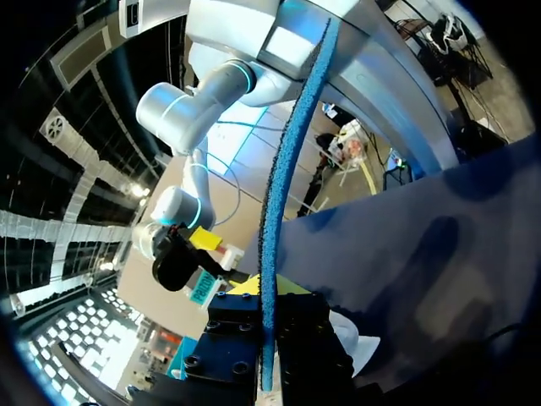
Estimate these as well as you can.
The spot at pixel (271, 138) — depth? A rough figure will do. It's 244 centimetres away.
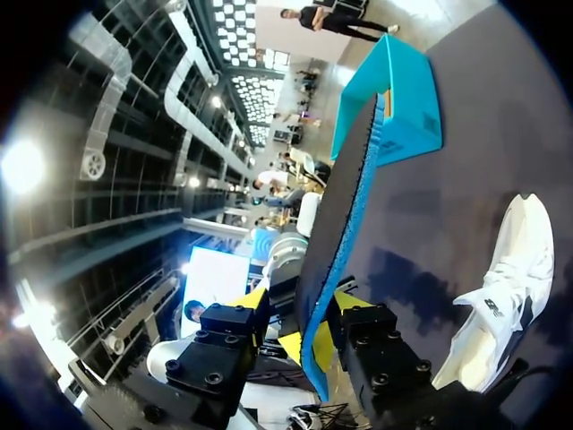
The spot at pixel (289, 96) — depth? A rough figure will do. It's 604 centimetres away.
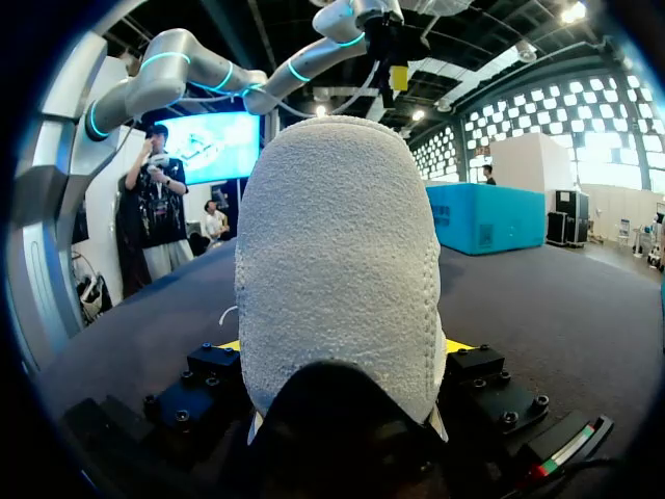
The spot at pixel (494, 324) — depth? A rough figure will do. It's 16 centimetres away.
